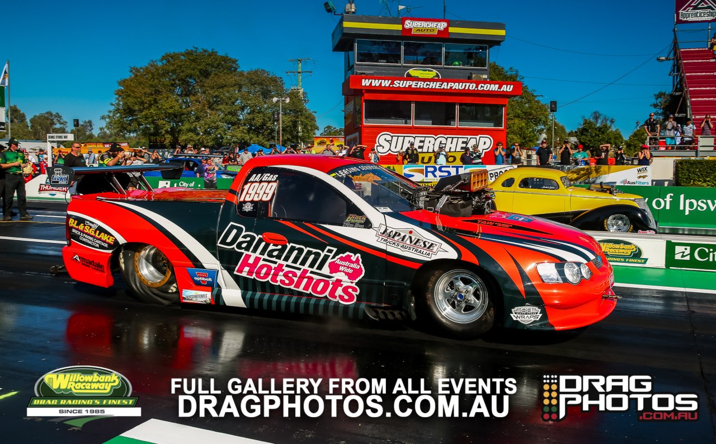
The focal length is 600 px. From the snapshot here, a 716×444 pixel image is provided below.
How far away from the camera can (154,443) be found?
11.9ft

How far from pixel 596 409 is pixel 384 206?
8.32 feet

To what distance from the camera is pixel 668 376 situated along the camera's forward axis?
475cm

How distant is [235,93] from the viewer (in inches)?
1983

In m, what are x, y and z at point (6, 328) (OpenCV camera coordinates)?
(-3.41, 1.04, 5.88)

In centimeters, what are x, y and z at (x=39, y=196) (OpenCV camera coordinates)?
(-1205, -97, 2286)

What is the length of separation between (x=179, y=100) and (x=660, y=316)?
63.5 meters

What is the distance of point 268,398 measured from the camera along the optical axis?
14.0ft

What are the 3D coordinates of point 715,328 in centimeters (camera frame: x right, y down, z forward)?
(360, 107, 608)

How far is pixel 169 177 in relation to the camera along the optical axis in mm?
7309

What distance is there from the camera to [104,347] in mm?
5340

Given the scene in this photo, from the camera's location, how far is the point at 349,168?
602 cm

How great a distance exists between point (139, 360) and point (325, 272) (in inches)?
69.1

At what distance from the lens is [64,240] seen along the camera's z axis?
1162 cm

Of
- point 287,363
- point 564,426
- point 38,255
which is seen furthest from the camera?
point 38,255

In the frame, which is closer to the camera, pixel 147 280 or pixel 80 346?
pixel 80 346

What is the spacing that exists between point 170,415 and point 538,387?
8.65 ft

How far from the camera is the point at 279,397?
14.1 feet

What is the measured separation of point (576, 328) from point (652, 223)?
8.10m

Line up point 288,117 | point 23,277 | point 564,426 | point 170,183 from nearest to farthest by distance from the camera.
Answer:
point 564,426 < point 23,277 < point 170,183 < point 288,117

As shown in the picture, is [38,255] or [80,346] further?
[38,255]

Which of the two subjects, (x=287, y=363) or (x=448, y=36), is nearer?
(x=287, y=363)

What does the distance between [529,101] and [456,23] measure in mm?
35299
